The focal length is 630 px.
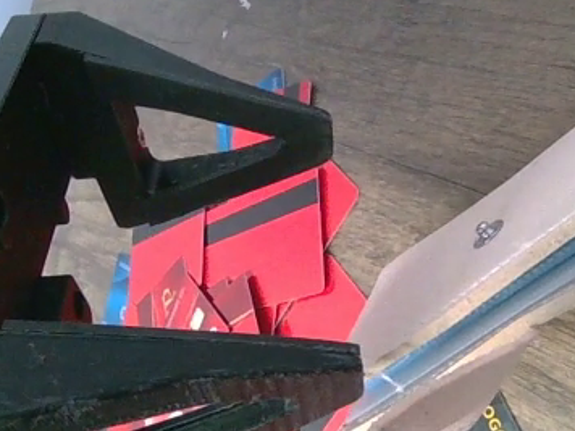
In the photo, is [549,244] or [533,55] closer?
[549,244]

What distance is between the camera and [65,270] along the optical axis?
0.467 m

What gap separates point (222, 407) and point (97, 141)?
0.087m

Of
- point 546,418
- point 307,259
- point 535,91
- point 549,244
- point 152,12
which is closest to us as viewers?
point 549,244

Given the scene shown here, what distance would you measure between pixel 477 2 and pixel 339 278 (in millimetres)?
113

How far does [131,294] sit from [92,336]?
270 millimetres

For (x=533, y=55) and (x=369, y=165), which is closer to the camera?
(x=533, y=55)

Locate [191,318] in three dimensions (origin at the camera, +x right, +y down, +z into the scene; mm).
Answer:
(-45, 50, 308)

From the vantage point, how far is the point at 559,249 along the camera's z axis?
11.0cm

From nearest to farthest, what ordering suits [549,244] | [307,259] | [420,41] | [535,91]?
[549,244], [535,91], [420,41], [307,259]

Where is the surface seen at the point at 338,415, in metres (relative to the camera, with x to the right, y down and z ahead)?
(0.019, 0.075, 0.232)

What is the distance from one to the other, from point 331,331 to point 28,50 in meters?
0.143

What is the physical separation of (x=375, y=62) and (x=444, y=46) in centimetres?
3.5

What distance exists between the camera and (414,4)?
0.242m

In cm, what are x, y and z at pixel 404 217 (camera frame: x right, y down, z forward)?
(4.3, 0.1, 22.7)

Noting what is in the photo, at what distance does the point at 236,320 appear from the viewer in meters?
0.281

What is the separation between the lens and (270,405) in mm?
130

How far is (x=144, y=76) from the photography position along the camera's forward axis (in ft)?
0.546

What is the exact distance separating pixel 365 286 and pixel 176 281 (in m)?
0.127

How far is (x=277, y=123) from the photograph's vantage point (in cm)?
17.6

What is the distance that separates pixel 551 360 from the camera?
173 mm

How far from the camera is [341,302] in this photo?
9.58 inches

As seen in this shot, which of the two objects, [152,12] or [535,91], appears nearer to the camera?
[535,91]
